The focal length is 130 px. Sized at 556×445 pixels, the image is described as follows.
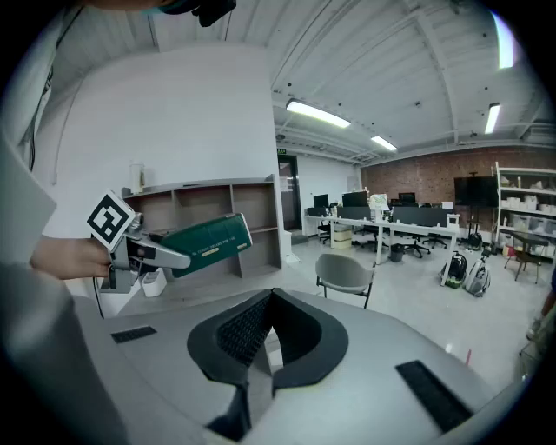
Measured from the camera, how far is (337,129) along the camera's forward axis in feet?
8.461

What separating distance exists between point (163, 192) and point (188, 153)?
0.931 feet

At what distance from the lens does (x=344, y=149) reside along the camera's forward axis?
3.587 m

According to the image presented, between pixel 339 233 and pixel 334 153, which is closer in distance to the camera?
pixel 339 233

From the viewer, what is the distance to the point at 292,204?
3955 mm

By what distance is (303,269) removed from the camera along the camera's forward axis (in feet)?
7.113

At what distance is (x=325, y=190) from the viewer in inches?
168.29

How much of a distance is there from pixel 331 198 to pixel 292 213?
1.611 m

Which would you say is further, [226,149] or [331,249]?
[331,249]

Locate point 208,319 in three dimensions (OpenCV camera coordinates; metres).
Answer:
(-0.039, 0.056, 0.061)

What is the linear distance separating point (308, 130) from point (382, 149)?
2.883 meters

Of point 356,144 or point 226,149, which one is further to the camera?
point 356,144

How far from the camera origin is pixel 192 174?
2.281ft

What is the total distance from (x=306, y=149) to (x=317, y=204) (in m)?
1.717

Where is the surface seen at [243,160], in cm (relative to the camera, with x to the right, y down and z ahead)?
(-21.7, -41.6, 80.9)

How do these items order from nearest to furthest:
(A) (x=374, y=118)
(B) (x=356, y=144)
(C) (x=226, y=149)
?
(C) (x=226, y=149) → (A) (x=374, y=118) → (B) (x=356, y=144)

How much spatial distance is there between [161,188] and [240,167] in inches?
20.16

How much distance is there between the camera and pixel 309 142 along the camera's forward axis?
3.354 meters

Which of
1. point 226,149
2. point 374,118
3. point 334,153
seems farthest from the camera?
point 334,153

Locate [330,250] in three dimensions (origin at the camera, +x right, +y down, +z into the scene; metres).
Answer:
(1.274, 0.652, 2.927)

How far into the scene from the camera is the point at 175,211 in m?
0.599

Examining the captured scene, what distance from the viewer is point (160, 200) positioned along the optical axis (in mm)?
647

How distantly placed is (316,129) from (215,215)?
3.177 m
